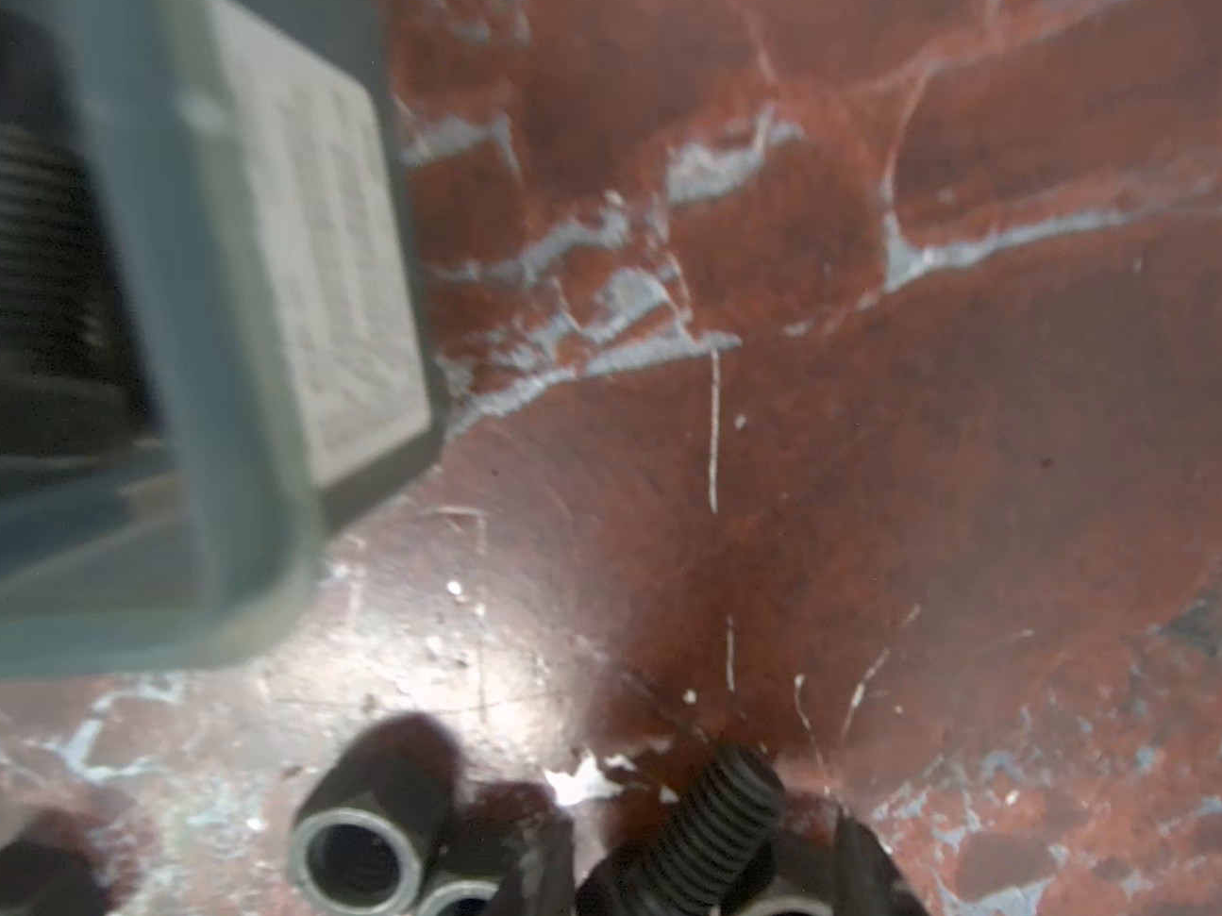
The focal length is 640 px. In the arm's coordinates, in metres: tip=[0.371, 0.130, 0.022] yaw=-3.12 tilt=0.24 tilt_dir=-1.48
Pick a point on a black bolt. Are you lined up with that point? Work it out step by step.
Black bolt: at (690, 867)
Spot straight below the gripper: (687, 840)
Offset right in the image ~ 0.001 m
Offset up in the image ~ -0.004 m
Image right, in the arm's axes = (cos(yaw), sin(yaw)) = (cos(-3.12), sin(-3.12)) = (-1.000, -0.022)
Image up, in the arm's axes = (-sin(yaw), cos(yaw)) = (0.022, -1.000)
Move = offset right * image right + offset up * image up = 0.001 * (-1.000, -0.022) + (-0.004) * (0.022, -1.000) = (-0.001, 0.004) m
Target = tip + move = (0.371, 0.130) + (-0.001, 0.004) = (0.370, 0.134) m
Length of the move = sqrt((-0.001)**2 + 0.004**2) = 0.004 m
Lined up (within 0.02 m)? 0.004 < 0.02, so yes
